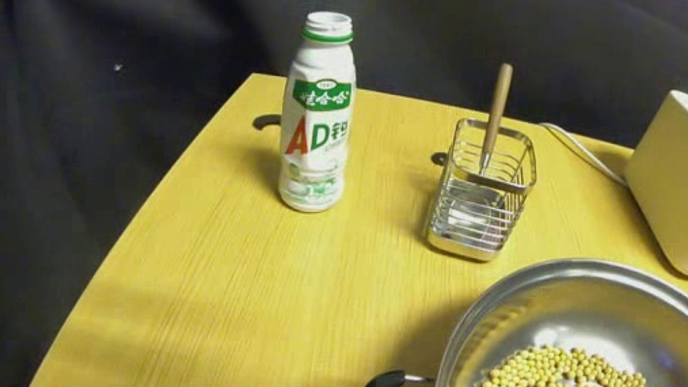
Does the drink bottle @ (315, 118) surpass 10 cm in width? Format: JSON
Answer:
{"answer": false}
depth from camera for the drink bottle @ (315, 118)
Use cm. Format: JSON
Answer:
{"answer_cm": 33.9}
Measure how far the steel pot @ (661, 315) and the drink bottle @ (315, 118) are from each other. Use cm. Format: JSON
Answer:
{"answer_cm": 34.0}
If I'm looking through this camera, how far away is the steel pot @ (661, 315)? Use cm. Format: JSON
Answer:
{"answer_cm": 29.1}
